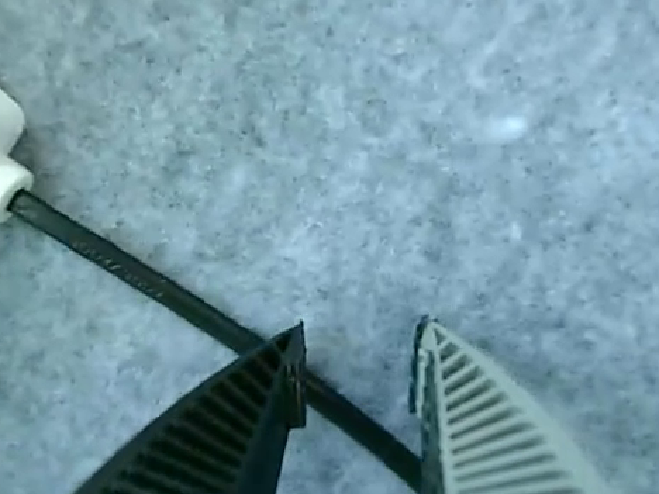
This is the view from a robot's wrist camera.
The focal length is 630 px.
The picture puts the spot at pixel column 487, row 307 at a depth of 10.3 cm.
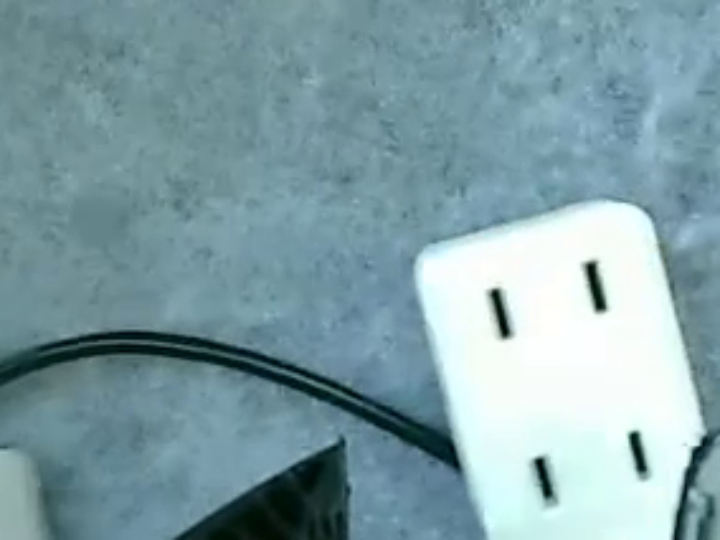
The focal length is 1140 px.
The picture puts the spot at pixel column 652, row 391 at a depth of 14.3 cm.
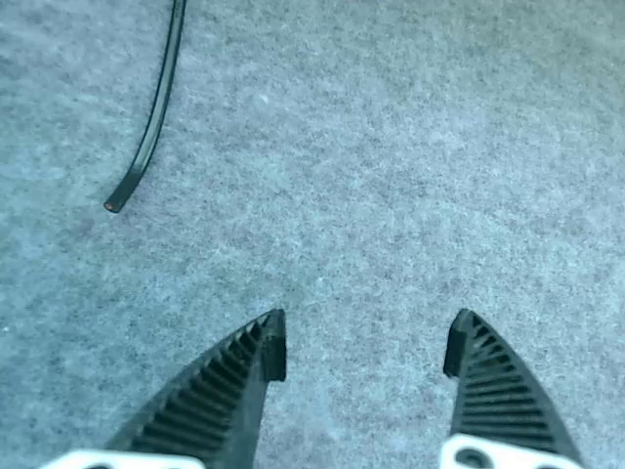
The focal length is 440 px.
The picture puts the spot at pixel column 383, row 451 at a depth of 15.7 cm.
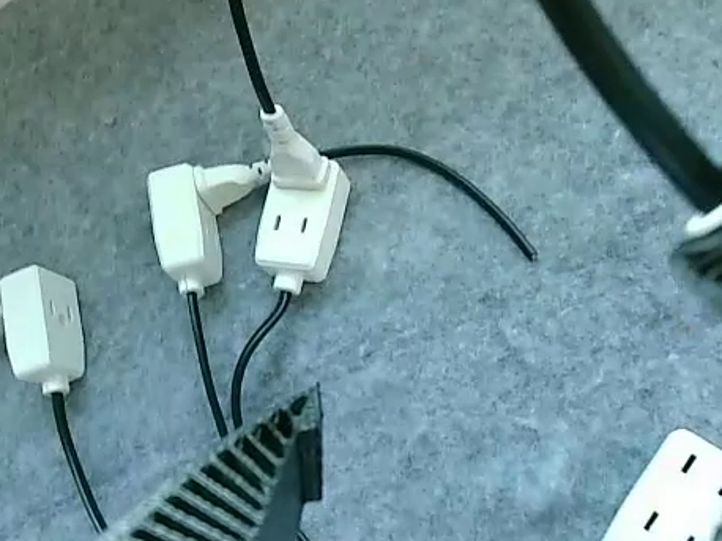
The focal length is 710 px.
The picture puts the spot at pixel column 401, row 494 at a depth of 26.1 cm.
